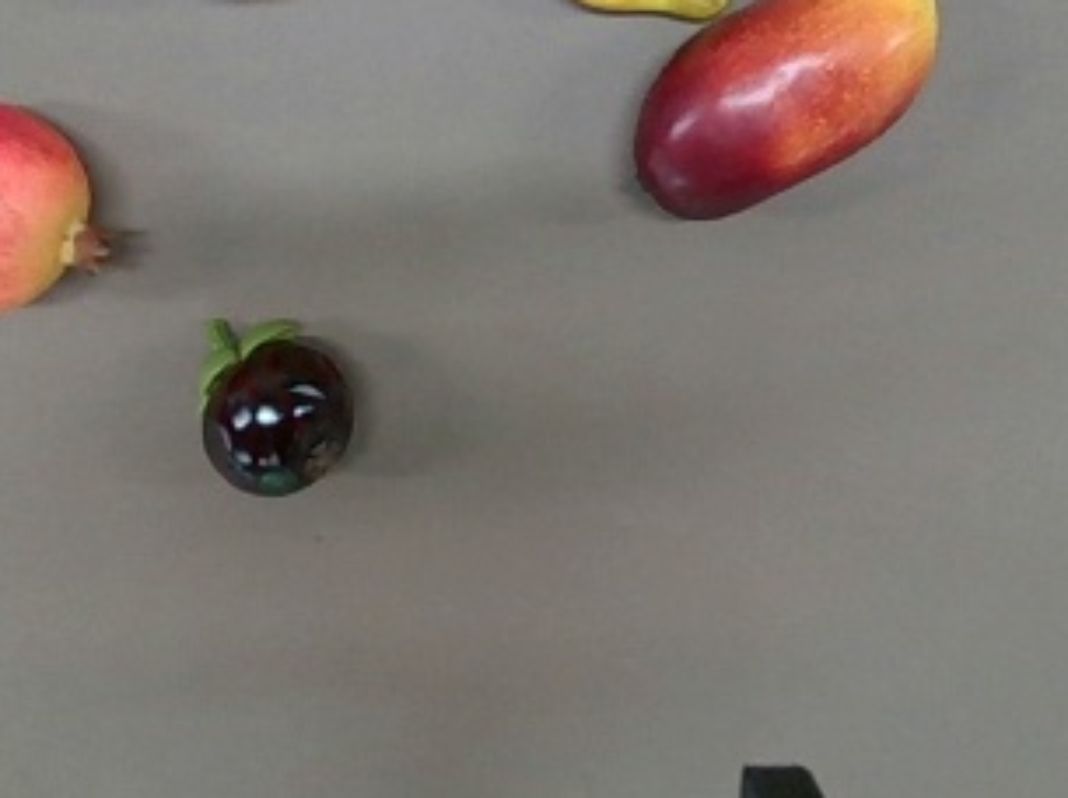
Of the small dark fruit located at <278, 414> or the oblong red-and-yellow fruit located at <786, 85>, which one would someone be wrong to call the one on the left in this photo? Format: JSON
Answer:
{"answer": "the oblong red-and-yellow fruit"}
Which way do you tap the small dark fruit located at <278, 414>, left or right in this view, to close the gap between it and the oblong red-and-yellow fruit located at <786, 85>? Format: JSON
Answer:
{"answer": "right"}
